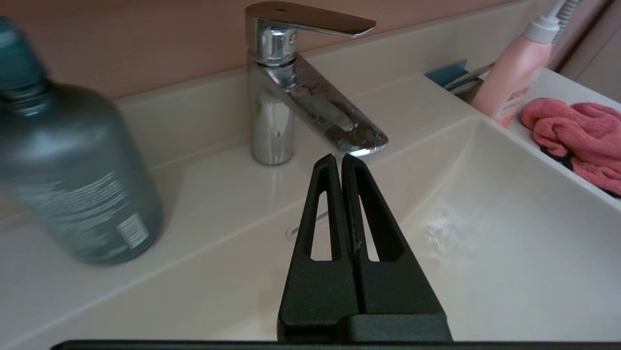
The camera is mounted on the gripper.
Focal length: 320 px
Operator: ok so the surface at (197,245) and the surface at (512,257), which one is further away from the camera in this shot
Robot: the surface at (512,257)
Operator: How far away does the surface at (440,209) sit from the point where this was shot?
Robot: roughly 438 mm
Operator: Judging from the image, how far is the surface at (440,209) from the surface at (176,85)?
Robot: roughly 368 mm
